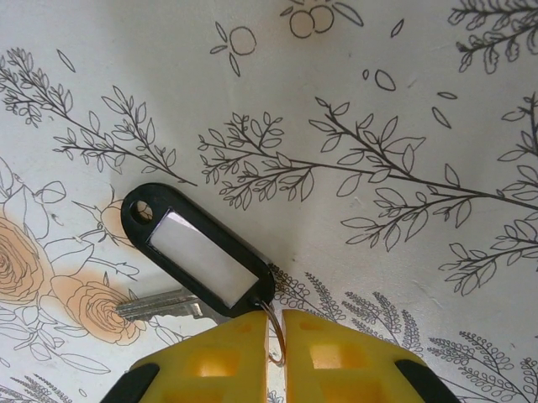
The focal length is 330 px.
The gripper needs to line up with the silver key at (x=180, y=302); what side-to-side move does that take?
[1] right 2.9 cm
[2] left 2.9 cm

[2] left 2.9 cm

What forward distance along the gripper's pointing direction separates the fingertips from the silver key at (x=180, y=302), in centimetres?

0.9 cm

